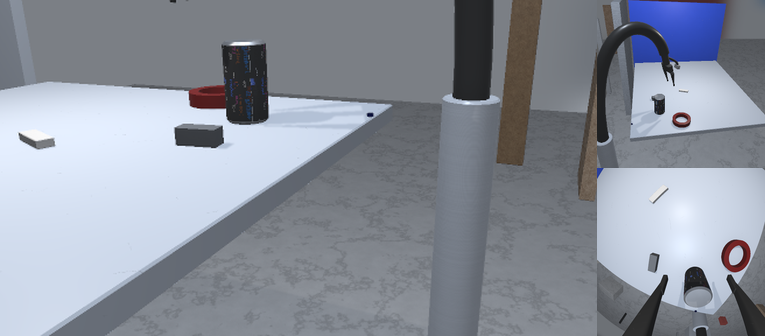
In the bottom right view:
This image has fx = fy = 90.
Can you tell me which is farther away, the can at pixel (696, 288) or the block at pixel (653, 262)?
That would be the block.
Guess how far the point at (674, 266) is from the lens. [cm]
The camera is 28.4 cm from the point at (674, 266).
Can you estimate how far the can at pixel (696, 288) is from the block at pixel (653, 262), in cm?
About 15.9 cm apart.
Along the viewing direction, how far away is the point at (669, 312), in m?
1.423 m or so.
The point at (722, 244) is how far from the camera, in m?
0.257 m.
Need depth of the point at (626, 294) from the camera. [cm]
The camera is 141.9 cm from the point at (626, 294).
